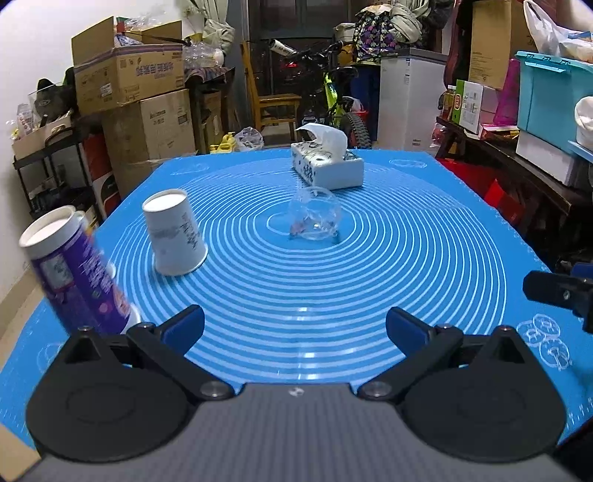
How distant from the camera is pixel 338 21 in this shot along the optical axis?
2.394m

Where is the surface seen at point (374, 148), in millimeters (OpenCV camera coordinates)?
(630, -764, 2106)

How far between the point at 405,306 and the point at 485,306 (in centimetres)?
9.1

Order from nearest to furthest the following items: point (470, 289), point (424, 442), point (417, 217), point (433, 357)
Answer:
point (424, 442)
point (433, 357)
point (470, 289)
point (417, 217)

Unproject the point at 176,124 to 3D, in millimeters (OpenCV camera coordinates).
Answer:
(-551, -537, 1096)

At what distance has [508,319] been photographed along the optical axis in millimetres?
212

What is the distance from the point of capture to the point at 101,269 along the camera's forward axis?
183 millimetres

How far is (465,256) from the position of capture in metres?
0.298

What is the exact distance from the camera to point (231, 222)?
1.221ft

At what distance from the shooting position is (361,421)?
0.048 m

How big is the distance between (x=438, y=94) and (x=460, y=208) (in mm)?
1245

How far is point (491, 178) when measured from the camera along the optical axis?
90.8 cm

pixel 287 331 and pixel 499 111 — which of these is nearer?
pixel 287 331

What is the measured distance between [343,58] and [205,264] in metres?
2.576

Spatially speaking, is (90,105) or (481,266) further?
(90,105)

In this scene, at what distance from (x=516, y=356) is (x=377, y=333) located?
0.531ft

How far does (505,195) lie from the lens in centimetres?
71.2

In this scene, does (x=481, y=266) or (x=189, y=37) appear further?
(x=189, y=37)

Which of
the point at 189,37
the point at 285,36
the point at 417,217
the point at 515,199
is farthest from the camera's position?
the point at 285,36

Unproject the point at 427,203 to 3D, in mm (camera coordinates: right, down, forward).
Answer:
(212, -63, 413)

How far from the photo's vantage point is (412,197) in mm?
431

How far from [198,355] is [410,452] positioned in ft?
0.661

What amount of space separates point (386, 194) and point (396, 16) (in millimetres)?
1875
